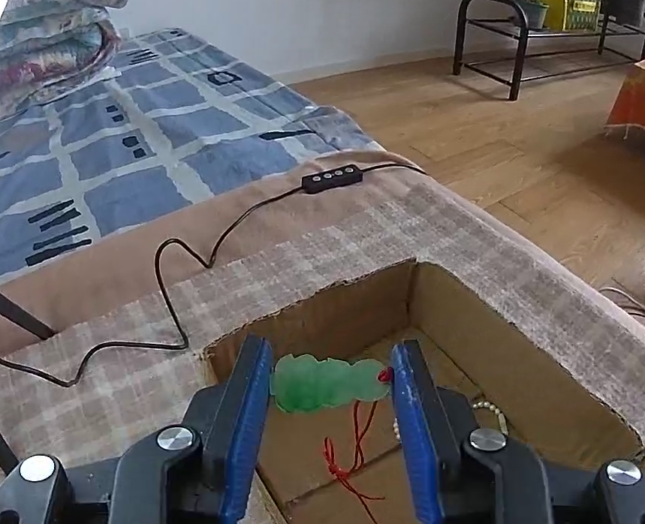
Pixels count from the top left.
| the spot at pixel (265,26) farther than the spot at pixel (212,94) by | 66.5 cm. |
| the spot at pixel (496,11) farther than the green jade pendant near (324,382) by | 158.9 cm. |
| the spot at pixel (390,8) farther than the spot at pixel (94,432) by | 138.8 cm. |
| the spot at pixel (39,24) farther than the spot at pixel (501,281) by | 32.1 cm. |
